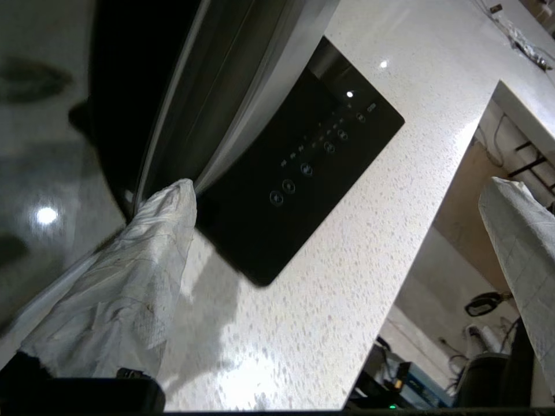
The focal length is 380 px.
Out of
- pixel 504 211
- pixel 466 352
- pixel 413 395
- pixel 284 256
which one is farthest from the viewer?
pixel 466 352

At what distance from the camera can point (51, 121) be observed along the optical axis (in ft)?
0.87

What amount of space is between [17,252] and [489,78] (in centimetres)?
72.4

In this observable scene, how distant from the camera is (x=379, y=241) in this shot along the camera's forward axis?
1.169ft

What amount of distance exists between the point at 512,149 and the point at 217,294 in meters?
2.12

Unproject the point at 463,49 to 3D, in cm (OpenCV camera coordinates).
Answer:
(33.4, -28.5, 65.1)

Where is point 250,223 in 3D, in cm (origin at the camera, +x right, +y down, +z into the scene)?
(-2.1, 1.2, 29.7)

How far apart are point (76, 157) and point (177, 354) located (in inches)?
5.81

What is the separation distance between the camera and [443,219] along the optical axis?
1.54 m

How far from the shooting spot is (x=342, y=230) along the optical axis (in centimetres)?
34.1

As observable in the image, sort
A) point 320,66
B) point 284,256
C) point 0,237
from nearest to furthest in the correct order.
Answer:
1. point 0,237
2. point 284,256
3. point 320,66

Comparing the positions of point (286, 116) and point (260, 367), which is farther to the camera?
point (286, 116)

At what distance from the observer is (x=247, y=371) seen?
249 millimetres

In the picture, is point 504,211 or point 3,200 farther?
point 3,200

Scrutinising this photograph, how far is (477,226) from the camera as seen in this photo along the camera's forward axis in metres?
1.64

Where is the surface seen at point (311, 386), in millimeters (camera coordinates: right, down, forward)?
(25, 127, 264)

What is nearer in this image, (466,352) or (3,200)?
(3,200)

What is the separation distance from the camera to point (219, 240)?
279 mm

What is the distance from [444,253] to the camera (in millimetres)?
1465

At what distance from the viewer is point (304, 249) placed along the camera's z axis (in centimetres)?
31.3

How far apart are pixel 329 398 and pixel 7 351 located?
19.8 centimetres

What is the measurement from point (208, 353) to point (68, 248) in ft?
0.35

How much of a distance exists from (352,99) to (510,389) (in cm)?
41.7
